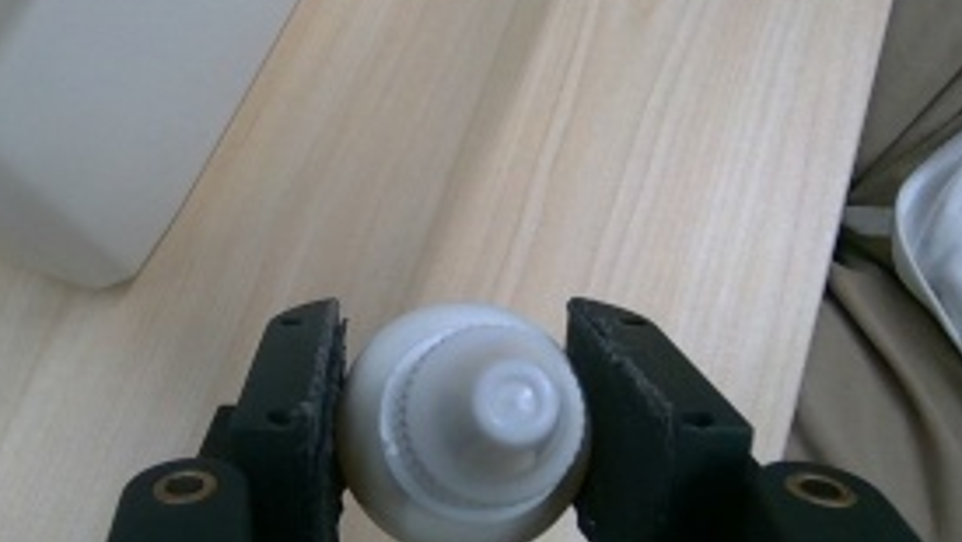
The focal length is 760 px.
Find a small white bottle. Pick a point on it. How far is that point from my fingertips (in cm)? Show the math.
Where the fingertips would meet: pixel (453, 362), depth ~ 11.4 cm
Small white bottle: pixel (463, 442), depth ~ 7.8 cm
Forward = object depth - fingertip depth = 7.8 - 11.4 = -3.6 cm
Right of the fingertips ~ -0.2 cm
Down from the fingertips ~ 0.6 cm
Straight-line distance = sqrt(forward**2 + right**2 + down**2) = sqrt((-3.6)**2 + (-0.2)**2 + 0.6**2) = 3.7 cm
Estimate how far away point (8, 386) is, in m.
0.200
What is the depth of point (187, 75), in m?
0.175
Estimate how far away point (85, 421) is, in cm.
19.7
